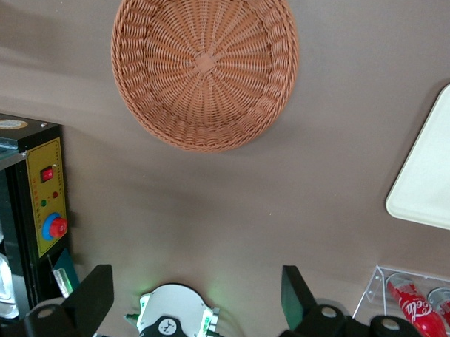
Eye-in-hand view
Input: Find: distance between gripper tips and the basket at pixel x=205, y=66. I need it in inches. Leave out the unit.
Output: 16.0
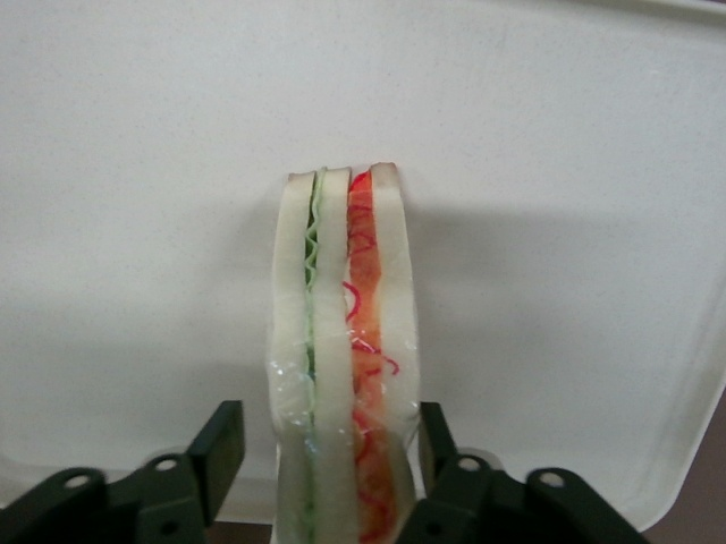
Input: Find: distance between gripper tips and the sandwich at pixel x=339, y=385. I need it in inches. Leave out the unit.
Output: 1.3
